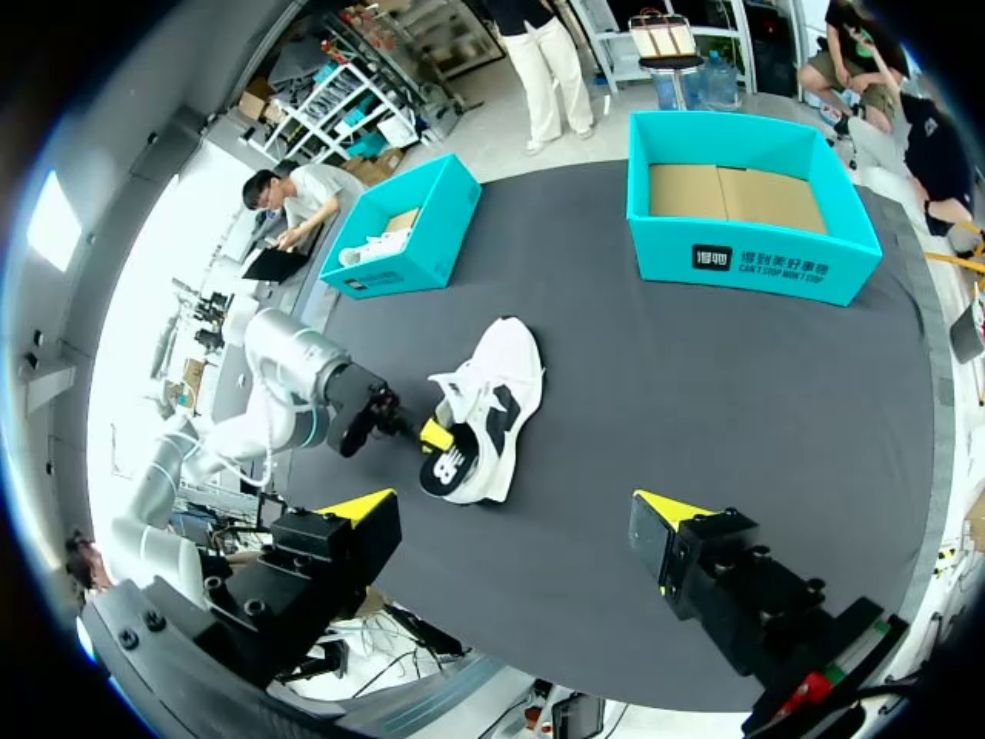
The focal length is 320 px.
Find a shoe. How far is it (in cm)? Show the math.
Location: (494, 393)
Opposite edges: (475, 501), (492, 324)
Apparent span = sqrt((492 - 475)^2 + (501 - 324)^2) = 178 px
Real span ≈ 26.9 cm
Distance = focal length * real span / apparent span = 320 * 26.9 / 178 = 48.4 cm
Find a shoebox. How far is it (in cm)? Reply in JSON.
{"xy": [439, 188], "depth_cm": 58.6}
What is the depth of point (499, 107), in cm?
240.7
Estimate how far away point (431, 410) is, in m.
0.58
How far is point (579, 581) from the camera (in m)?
0.38
